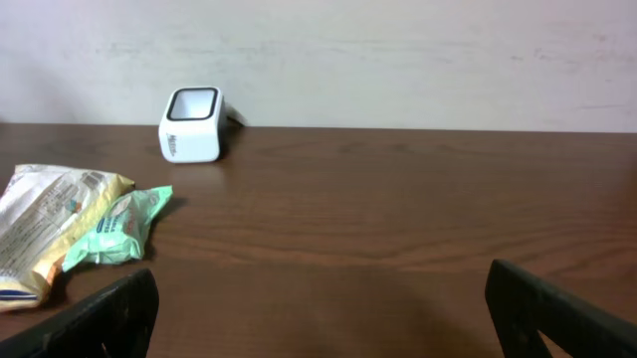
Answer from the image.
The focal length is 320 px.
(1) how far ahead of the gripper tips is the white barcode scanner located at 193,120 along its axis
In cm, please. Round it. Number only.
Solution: 39
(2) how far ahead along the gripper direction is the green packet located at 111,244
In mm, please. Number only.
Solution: 177
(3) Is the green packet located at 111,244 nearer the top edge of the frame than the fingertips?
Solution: yes
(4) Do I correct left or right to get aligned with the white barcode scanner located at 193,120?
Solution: left
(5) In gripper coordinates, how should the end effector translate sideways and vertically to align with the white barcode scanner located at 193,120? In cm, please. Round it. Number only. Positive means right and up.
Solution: -18, -5
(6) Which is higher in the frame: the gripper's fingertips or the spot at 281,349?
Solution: the gripper's fingertips
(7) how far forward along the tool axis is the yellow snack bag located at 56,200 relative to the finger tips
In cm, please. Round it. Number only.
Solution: 22
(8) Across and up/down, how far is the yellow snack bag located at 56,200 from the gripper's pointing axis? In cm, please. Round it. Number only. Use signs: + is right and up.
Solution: -27, -9
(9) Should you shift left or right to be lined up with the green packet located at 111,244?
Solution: left
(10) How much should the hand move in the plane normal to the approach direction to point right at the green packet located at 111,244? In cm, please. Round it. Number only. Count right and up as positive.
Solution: -19, -11
